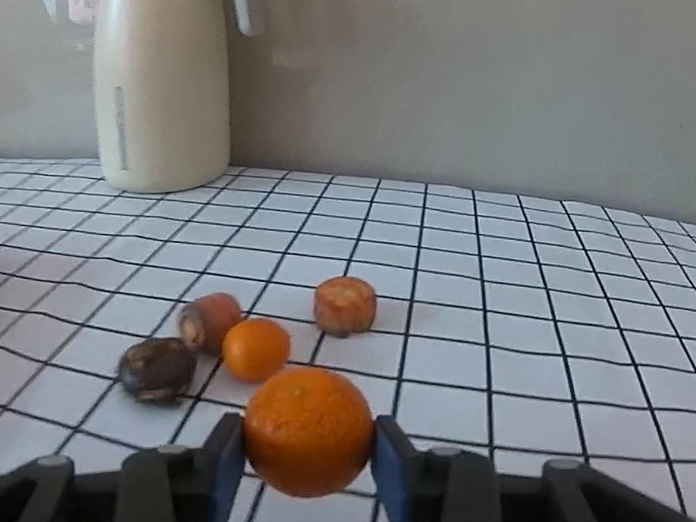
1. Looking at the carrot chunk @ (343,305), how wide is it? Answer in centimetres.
About 3.6 centimetres
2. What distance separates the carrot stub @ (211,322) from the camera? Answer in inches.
About 11.0 inches
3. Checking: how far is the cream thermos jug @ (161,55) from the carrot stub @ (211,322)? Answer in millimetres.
About 286 millimetres
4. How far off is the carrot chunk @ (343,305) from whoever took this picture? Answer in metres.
About 0.302 metres
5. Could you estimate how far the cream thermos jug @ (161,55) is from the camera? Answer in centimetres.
About 43.7 centimetres
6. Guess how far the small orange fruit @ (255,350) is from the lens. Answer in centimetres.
About 26.2 centimetres
